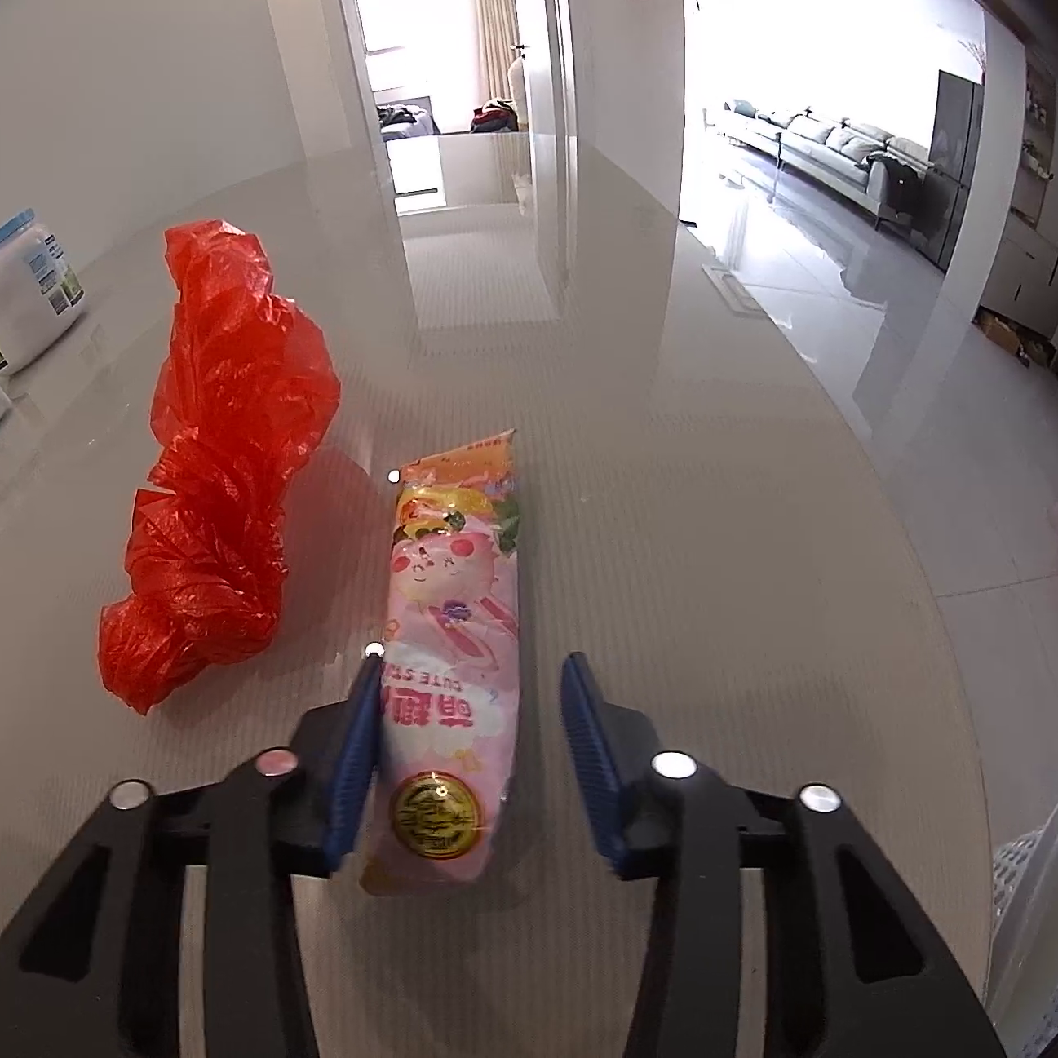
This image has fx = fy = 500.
Input: How wide should I open the fingers to get around the glossy pink snack wrapper located at (453, 650) in mm? Format: JSON
Output: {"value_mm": 32}
Input: Calculate the distance from the crumpled red plastic bag located at (219, 479) to the glossy pink snack wrapper located at (453, 650). Use mm. Format: JSON
Output: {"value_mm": 73}
